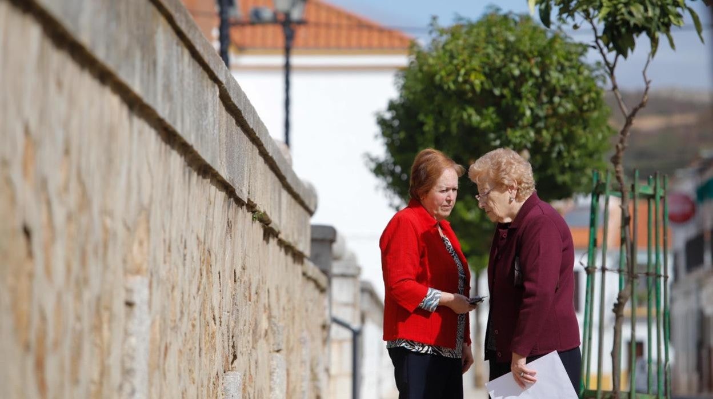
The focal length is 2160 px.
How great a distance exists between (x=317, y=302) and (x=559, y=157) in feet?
12.2

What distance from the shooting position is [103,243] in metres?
4.75

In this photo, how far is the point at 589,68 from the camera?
58.5 ft

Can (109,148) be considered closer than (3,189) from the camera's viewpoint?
No

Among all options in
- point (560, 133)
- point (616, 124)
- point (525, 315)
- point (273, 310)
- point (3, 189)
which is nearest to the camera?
point (3, 189)

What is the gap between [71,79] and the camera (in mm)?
4231

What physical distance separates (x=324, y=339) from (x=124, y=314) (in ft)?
37.1

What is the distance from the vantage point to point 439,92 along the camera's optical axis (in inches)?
715

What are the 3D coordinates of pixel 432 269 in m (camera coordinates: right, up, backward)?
(0.34, -0.31, -9.65)

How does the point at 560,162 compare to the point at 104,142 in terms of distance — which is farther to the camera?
the point at 560,162

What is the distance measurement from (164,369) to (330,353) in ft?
40.5

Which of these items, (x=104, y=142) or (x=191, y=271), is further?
(x=191, y=271)

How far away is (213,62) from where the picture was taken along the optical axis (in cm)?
674

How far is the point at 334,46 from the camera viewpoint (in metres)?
72.7

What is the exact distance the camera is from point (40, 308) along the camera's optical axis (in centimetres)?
400

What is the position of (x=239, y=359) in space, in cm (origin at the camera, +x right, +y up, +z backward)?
(-46, -63, -857)

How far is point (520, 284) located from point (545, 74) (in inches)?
339

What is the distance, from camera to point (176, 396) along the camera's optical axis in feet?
20.3

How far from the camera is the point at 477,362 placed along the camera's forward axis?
212ft

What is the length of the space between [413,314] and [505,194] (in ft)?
2.45

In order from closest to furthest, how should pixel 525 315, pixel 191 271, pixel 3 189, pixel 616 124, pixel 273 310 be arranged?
pixel 3 189, pixel 191 271, pixel 525 315, pixel 273 310, pixel 616 124

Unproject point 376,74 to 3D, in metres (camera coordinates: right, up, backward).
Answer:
(0.67, 4.15, -71.90)

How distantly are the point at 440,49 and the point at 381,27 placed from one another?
52.5 metres
